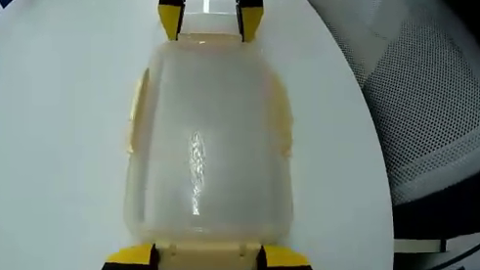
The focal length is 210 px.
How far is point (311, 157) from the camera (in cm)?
14.7
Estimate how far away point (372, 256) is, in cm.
11.5
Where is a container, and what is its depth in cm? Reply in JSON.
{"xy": [207, 179], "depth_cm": 13.5}
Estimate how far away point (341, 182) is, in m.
0.14
